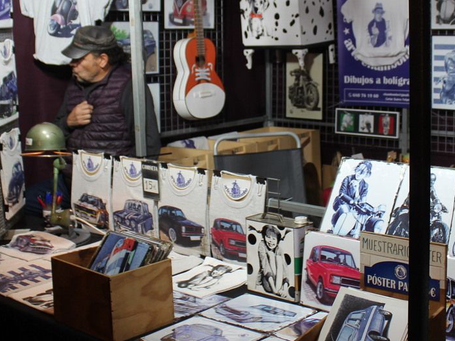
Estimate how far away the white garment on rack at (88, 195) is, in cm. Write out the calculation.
Endpoints: (93, 152), (92, 225)
Actual size ≈ 36.9 cm
Size in pixels = √((93 - 92)² + (225 - 152)²) = 73 px
Focal length ≈ 670 px
Depth = focal length · actual size / size in pixels = 670 · 36.9 / 73 = 338.7 cm
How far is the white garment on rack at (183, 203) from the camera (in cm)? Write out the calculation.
Endpoints: (186, 166), (184, 250)
Actual size ≈ 36.9 cm
Size in pixels = √((186 - 184)² + (250 - 166)²) = 84 px
Depth = focal length · actual size / size in pixels = 670 · 36.9 / 84 = 294.3 cm
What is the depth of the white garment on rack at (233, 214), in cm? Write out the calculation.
Endpoints: (241, 174), (230, 261)
Actual size ≈ 36.5 cm
Size in pixels = √((241 - 230)² + (261 - 174)²) = 88 px
Depth = focal length · actual size / size in pixels = 670 · 36.5 / 88 = 277.9 cm
